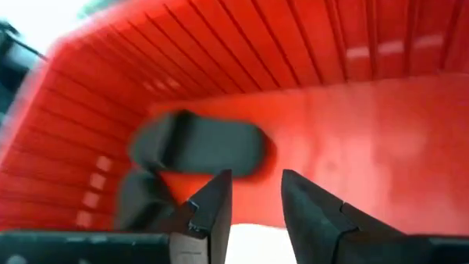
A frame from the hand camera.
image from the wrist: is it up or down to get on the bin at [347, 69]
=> Up.
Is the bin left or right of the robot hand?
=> Right.
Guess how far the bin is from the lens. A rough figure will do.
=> ~0.31 m.
